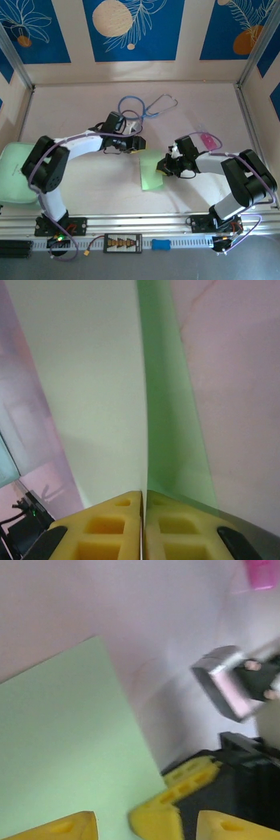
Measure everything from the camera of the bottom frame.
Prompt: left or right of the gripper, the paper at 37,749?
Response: left

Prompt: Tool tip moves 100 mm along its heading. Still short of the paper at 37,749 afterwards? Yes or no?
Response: no

